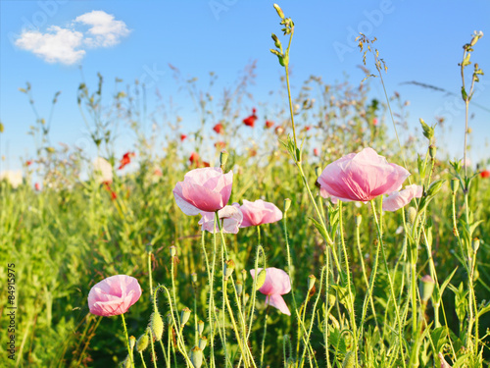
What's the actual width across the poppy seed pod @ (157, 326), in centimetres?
1.0 cm
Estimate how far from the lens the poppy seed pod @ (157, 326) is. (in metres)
0.427 m
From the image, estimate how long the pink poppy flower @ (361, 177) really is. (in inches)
2.6 in
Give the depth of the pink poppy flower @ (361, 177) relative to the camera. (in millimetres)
406 mm
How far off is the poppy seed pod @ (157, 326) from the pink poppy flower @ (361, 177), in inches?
7.4 in
